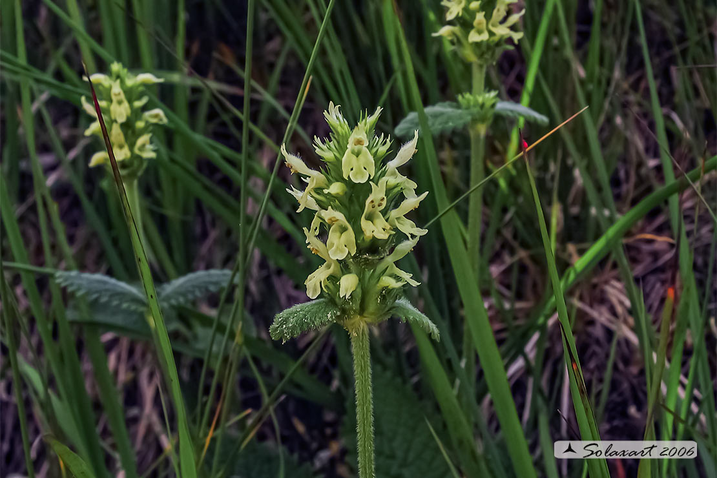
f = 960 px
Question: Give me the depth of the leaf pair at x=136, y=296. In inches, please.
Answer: 15.5 inches.

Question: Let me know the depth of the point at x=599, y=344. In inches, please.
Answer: 17.8 inches.

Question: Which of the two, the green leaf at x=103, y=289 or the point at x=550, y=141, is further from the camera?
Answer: The point at x=550, y=141.

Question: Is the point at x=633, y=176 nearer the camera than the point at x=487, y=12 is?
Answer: No.

